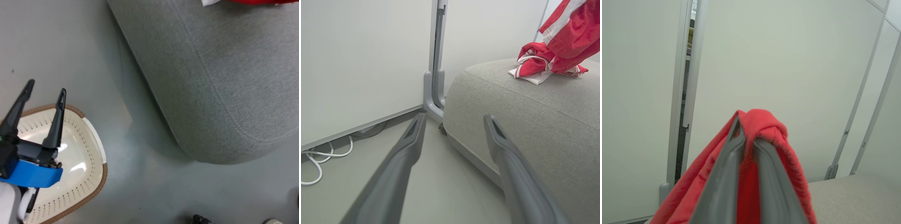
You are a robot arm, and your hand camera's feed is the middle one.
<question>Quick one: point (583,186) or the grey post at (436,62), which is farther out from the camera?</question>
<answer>grey post at (436,62)</answer>
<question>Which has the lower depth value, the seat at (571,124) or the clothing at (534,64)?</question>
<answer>seat</answer>
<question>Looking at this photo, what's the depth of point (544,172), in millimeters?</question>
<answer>297</answer>
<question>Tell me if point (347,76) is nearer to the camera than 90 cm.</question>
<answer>yep</answer>
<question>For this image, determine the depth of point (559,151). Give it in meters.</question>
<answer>0.269</answer>
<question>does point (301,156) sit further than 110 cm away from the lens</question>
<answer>nope</answer>
